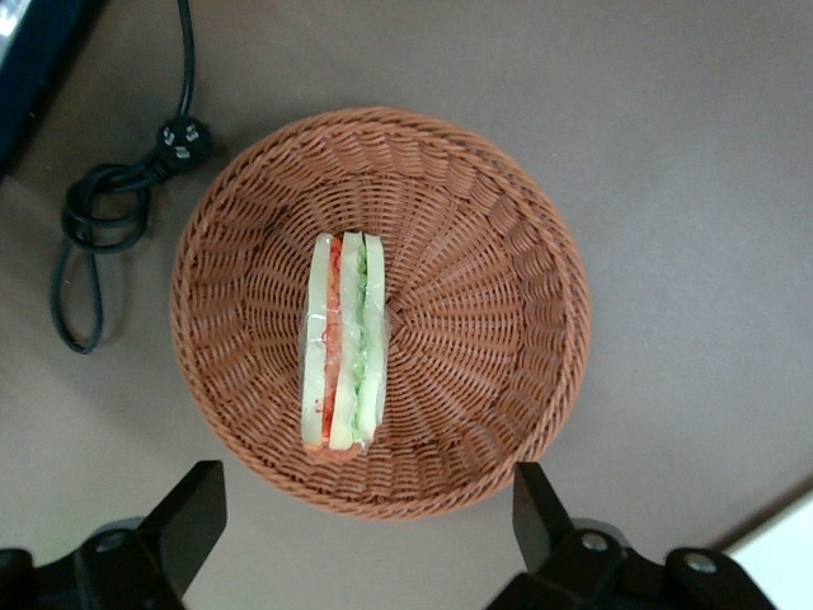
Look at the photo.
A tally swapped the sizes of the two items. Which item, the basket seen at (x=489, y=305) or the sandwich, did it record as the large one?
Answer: The sandwich
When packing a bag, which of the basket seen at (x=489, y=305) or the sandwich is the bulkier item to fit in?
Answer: The basket
